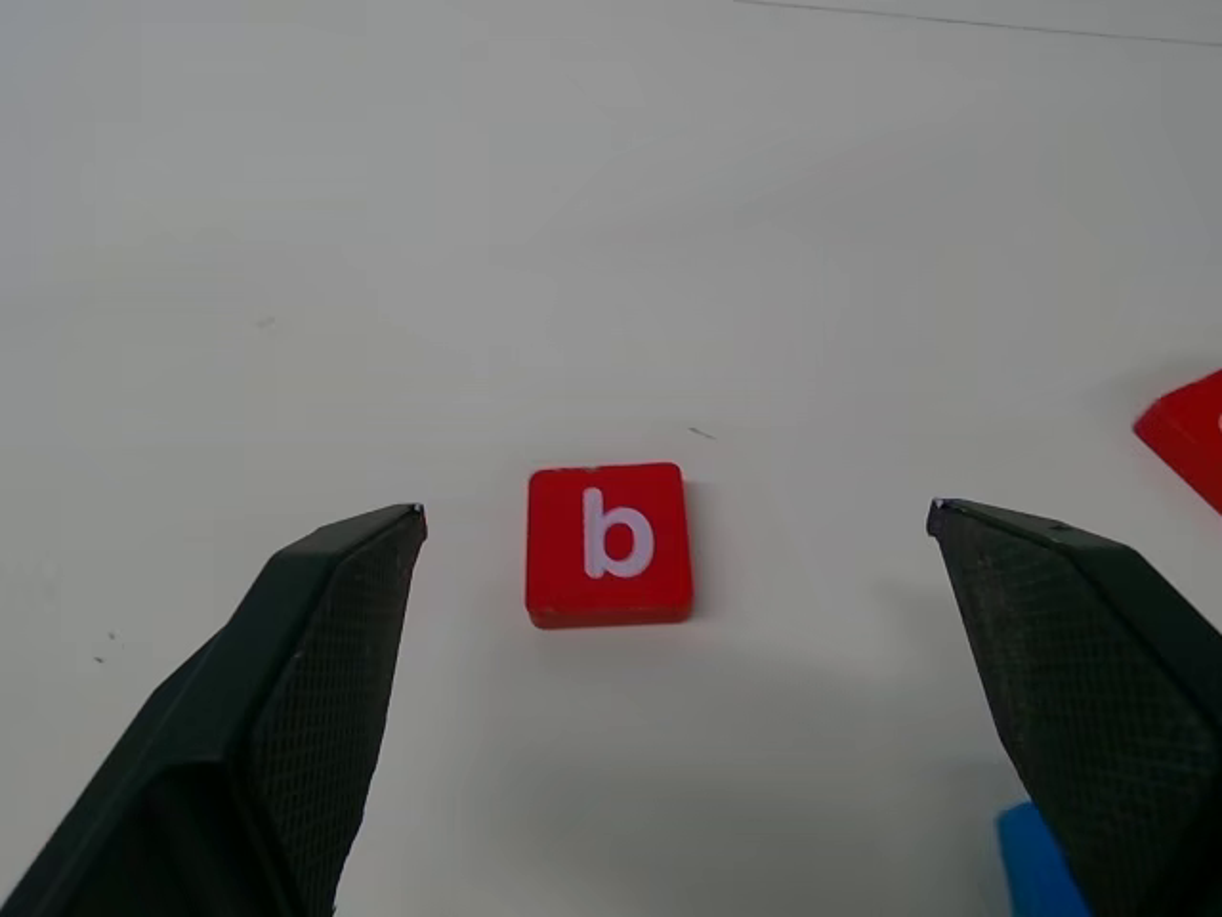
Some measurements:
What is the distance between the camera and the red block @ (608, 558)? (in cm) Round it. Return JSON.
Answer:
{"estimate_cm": 14}
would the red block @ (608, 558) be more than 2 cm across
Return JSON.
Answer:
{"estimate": true}
